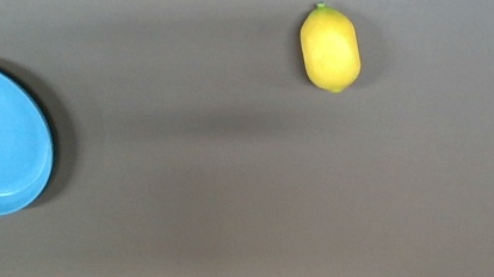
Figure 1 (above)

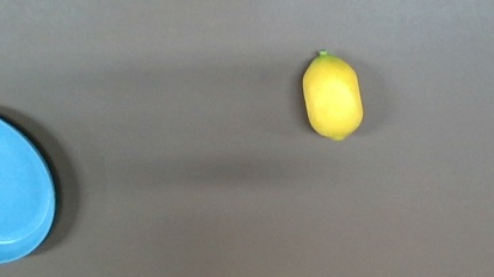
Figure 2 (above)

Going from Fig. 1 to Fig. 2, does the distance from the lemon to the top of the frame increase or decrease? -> increase
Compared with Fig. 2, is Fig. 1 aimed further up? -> no
